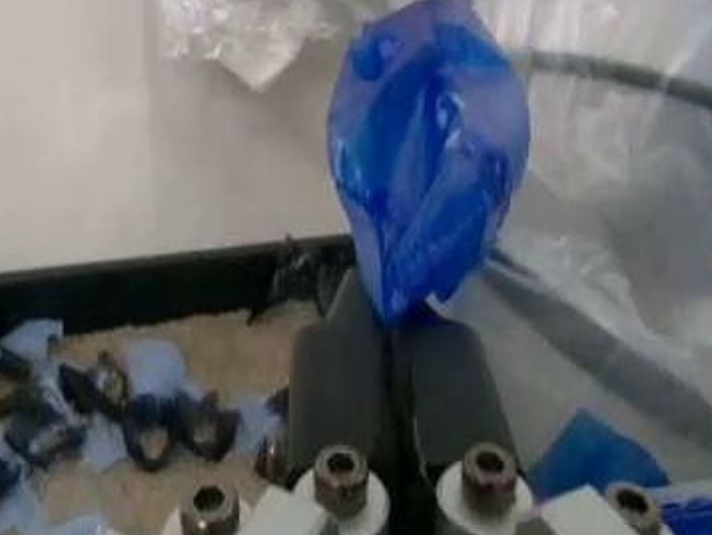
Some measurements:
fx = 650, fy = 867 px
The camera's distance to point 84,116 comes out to 0.47 metres.
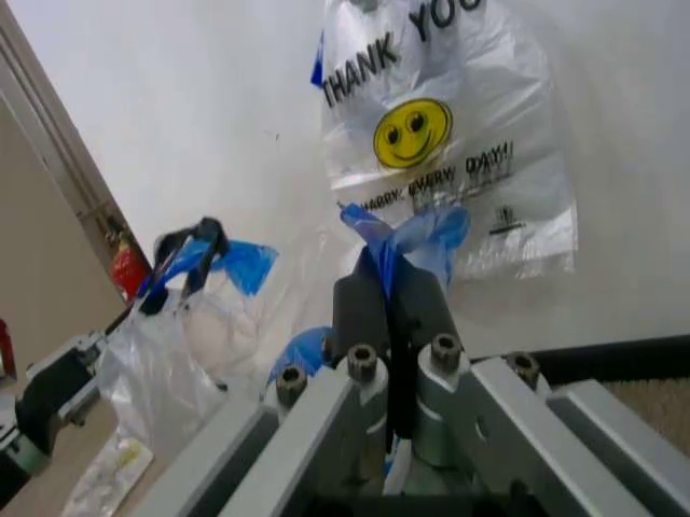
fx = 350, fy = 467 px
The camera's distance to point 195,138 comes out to 0.69 metres.
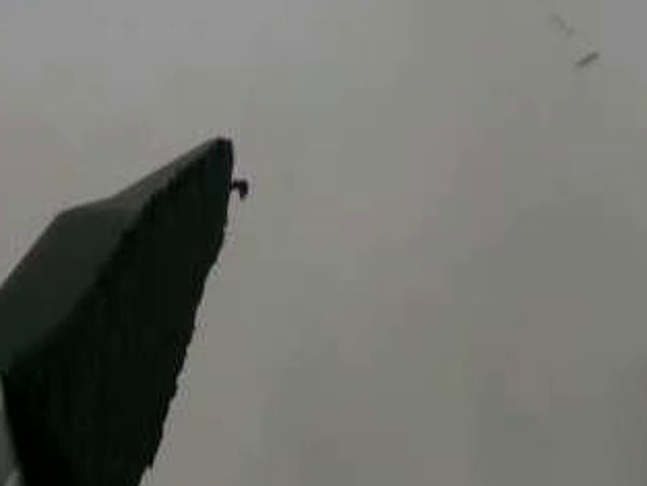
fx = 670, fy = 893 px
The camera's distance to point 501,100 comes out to 0.34 metres.
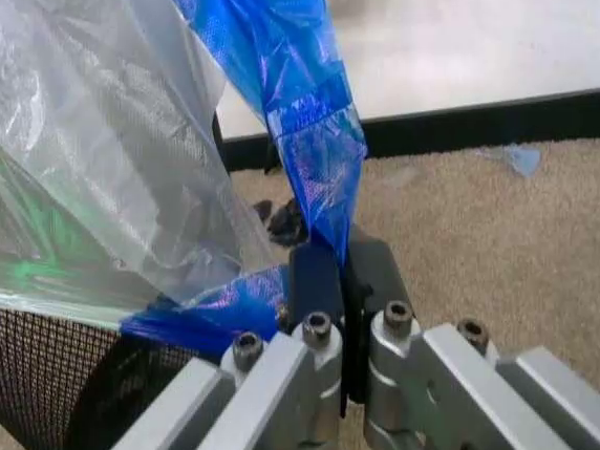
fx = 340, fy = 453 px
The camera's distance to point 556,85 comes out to 0.45 metres.
